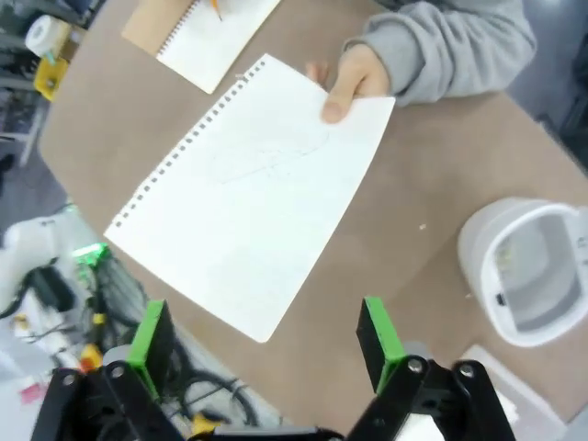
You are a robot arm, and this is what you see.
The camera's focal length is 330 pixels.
Can you tell how far the point at (267, 160) is from the camera, in cm? Round it. Leave out the unit.
Answer:
24
Order the point at (52, 390) and the point at (289, 183) by distance to the camera: which is closest?
Answer:
point at (52, 390)
Where along the depth axis is the point at (528, 240), counting from the camera, in cm? Round it. Leave out the unit.
Answer:
36
